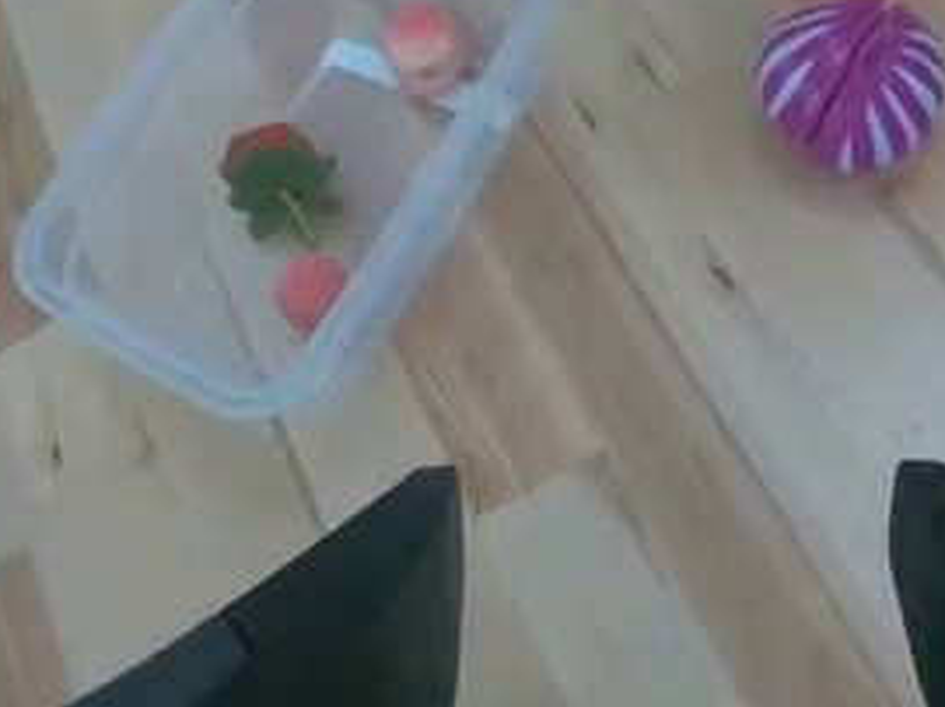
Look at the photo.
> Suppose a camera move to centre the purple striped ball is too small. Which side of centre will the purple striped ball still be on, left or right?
right
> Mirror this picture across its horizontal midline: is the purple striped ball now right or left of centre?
right
